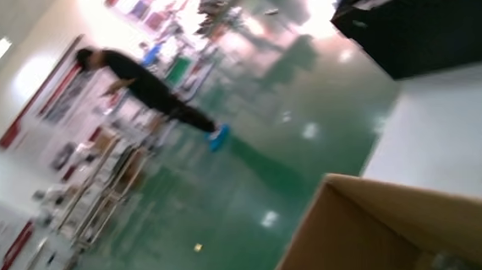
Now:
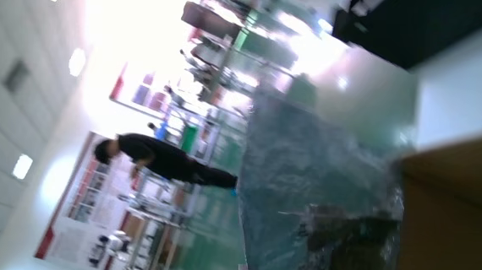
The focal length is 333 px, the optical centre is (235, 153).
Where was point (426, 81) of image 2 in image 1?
[406, 96]
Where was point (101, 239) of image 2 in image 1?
[67, 145]
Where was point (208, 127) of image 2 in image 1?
[200, 63]
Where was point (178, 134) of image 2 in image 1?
[168, 62]
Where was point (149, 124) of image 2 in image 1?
[140, 43]
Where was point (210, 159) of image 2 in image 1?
[193, 97]
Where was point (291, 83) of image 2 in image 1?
[294, 42]
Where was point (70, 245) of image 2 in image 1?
[35, 144]
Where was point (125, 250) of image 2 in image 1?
[89, 162]
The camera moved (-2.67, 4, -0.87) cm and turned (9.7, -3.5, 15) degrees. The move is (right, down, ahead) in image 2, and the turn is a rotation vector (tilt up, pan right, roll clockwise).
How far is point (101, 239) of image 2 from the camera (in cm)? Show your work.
In image 1: (67, 145)
Lens distortion: small
Without the rotation = (67, 145) rotated by (-9.7, 3.5, -15) degrees = (99, 242)
Parallax in y = 242 − 239 = 3 px, too small to triangulate
Depth by eye ≈ 658.9 cm
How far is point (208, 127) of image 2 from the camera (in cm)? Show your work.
In image 1: (200, 63)
Lens distortion: small
Without the rotation = (200, 63) rotated by (-9.7, 3.5, -15) degrees = (207, 130)
Parallax in y = 130 − 127 = 3 px, too small to triangulate
Depth by eye ≈ 697.6 cm
